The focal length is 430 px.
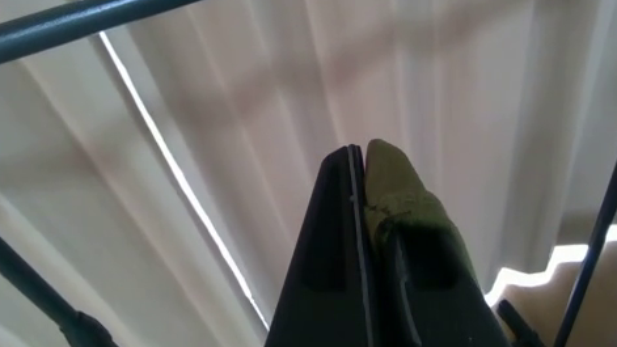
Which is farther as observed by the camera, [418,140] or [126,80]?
[418,140]

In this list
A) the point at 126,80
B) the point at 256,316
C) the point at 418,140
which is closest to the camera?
the point at 126,80

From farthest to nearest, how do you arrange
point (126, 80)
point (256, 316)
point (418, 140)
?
point (256, 316) > point (418, 140) > point (126, 80)

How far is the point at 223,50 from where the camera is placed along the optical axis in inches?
24.39

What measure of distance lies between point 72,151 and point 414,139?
0.588 m

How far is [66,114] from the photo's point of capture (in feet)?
2.113

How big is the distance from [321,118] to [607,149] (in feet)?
2.198

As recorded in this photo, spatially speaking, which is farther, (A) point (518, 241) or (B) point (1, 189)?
(A) point (518, 241)

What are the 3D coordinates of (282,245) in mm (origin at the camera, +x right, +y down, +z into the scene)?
(-54, 148, 879)

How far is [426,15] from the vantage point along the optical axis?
2.191 ft

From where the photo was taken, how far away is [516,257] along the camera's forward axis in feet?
3.591

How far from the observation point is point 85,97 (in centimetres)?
63.2

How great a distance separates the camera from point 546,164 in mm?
911

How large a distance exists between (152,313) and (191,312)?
8.3 centimetres

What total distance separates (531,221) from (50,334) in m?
1.108

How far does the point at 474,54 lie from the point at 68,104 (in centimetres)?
64.8

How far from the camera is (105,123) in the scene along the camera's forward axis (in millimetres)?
662

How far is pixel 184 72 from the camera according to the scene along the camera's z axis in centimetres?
64.5

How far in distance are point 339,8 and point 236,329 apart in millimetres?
765

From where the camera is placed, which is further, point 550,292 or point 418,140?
point 550,292

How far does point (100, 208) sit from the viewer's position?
75.6 cm

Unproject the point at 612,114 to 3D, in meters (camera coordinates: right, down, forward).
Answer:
(0.637, -0.124, 0.860)

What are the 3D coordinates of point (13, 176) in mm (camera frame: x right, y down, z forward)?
(-455, 4, 678)
